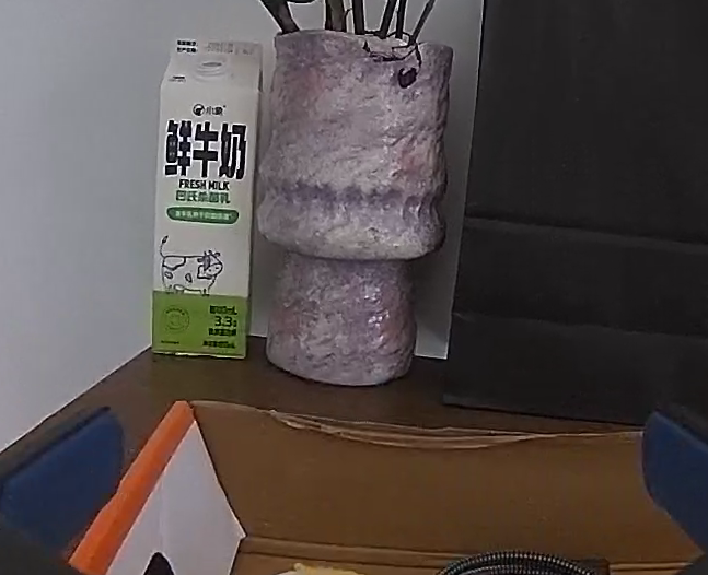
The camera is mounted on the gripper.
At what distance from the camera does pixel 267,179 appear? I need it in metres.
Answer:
~0.567 metres
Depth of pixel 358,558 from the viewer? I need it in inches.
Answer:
~13.9 inches
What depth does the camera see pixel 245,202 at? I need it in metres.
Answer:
~0.589 metres
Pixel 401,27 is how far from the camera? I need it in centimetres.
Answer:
~51.8 centimetres
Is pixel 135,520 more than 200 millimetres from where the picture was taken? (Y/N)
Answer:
Y
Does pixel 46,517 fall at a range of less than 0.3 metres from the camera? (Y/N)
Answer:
Y
